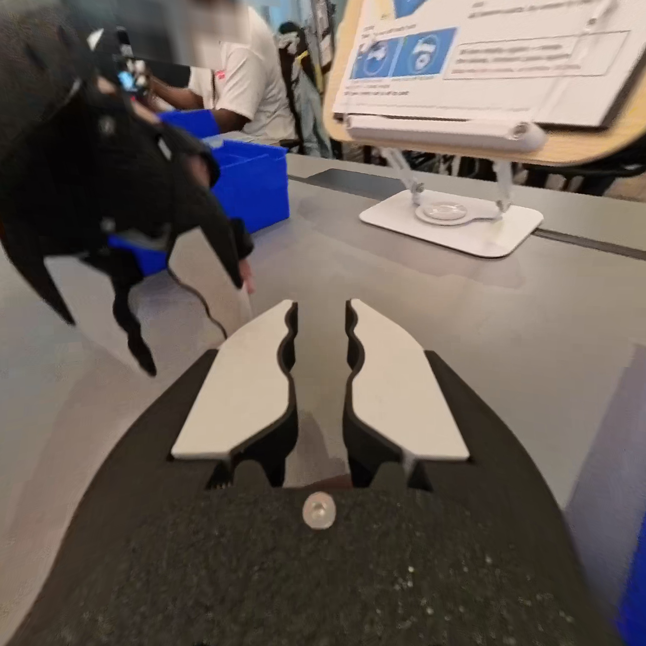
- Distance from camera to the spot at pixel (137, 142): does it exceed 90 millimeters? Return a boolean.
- true
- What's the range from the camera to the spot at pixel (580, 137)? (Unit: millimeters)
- approx. 212 millimeters
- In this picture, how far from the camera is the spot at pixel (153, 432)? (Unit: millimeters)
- approx. 67 millimeters
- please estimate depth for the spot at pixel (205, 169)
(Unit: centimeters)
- approx. 16.5 centimeters
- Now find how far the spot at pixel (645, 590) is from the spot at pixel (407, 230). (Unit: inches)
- approx. 14.6 inches
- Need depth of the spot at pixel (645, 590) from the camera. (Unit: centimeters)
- approx. 11.9 centimeters
